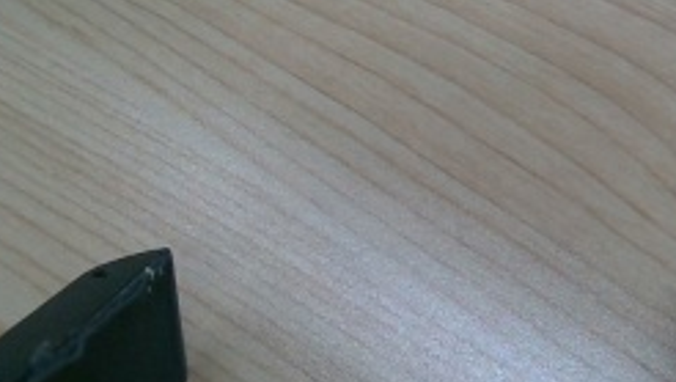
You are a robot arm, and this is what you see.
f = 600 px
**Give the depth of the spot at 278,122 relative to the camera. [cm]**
The depth of the spot at 278,122 is 12.6 centimetres.

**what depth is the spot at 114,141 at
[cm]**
Looking through the camera, the spot at 114,141 is about 12.7 centimetres away.

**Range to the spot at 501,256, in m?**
From the viewpoint of this photo, the spot at 501,256 is 0.104 metres away.

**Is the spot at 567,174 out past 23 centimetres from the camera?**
Nope

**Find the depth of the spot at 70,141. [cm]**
The camera sees the spot at 70,141 at a depth of 12.9 centimetres.

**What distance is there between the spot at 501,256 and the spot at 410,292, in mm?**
The segment joining the spot at 501,256 and the spot at 410,292 has a length of 18 millimetres.

